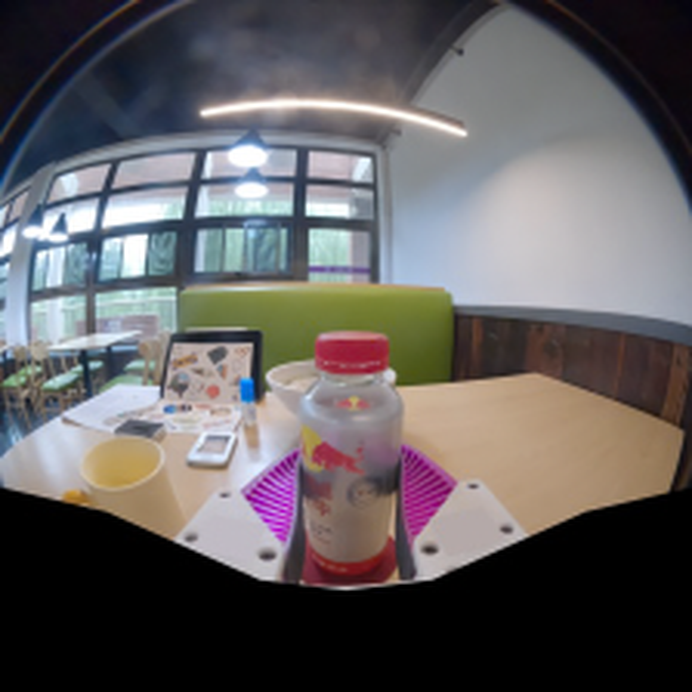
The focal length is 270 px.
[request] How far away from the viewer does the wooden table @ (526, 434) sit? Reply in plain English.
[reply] It's about 0.33 m away.
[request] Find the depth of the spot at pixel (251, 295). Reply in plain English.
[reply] 1.18 m, roughly.
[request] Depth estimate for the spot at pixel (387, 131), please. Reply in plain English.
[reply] About 2.61 m.
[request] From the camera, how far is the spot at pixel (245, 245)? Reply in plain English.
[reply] Around 2.74 m.
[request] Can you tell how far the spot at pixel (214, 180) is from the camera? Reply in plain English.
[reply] 2.40 m, roughly.
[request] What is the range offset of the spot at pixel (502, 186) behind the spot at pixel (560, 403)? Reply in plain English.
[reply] The spot at pixel (502, 186) sits 0.74 m further back.
